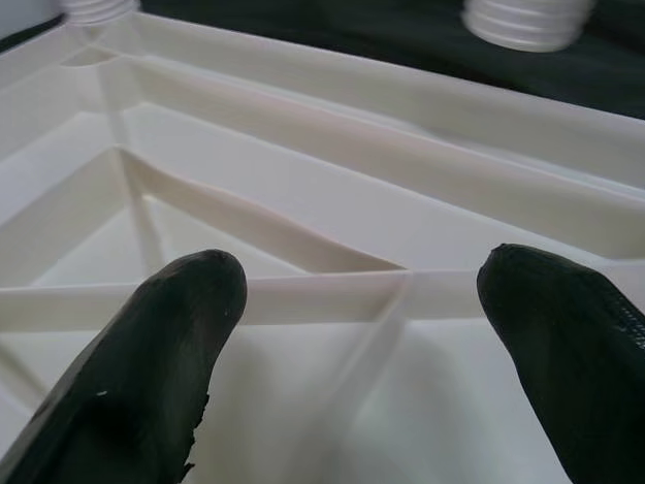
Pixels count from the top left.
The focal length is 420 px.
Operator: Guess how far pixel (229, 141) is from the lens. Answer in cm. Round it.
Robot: 22 centimeters.
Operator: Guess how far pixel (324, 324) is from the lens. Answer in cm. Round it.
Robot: 14 centimeters.
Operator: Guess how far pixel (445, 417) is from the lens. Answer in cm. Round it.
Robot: 12 centimeters.
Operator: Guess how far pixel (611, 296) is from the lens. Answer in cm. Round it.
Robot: 7 centimeters.
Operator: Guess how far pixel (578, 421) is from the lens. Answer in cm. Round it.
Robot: 7 centimeters.
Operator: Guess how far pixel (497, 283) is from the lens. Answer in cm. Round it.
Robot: 9 centimeters.
